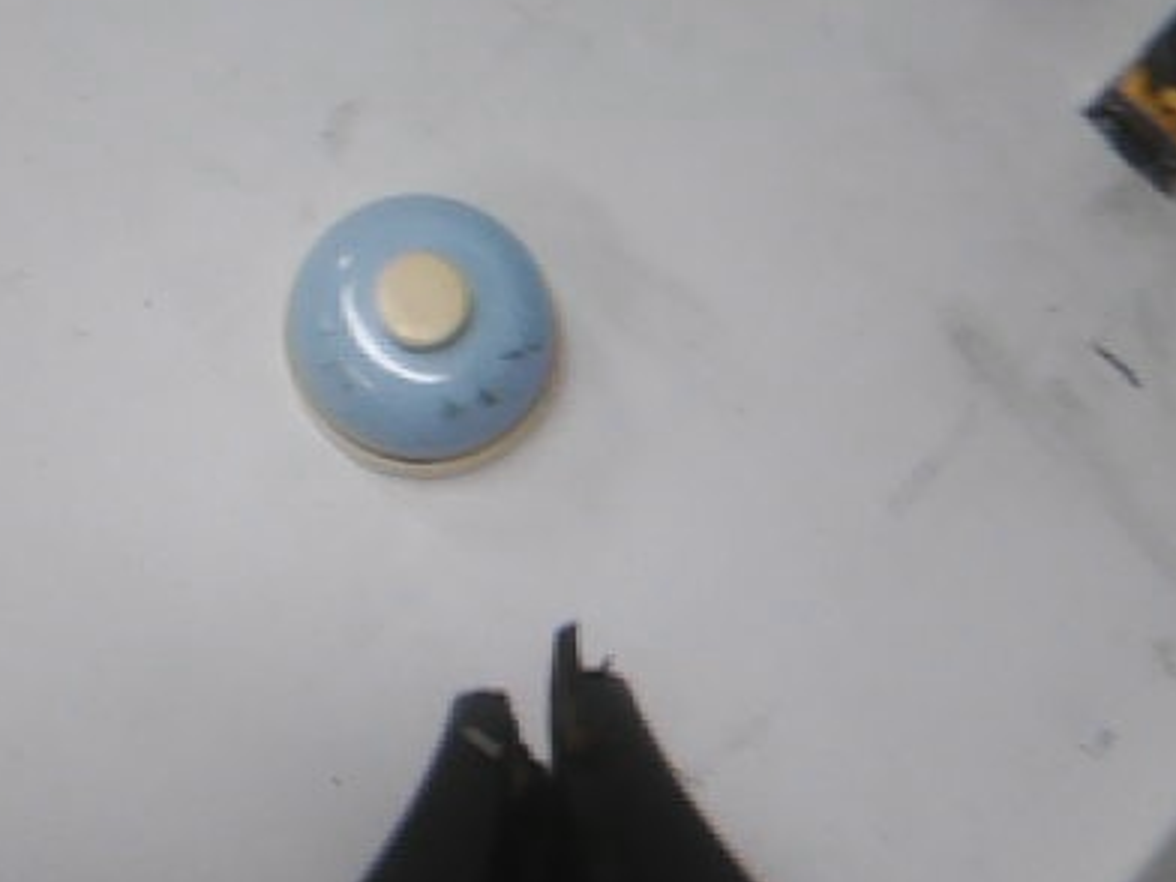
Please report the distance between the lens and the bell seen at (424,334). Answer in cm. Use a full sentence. From the viewpoint of this photo, the bell seen at (424,334) is 29.8 centimetres away.
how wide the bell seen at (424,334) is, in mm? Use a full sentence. Measured across, the bell seen at (424,334) comes to 56 millimetres.
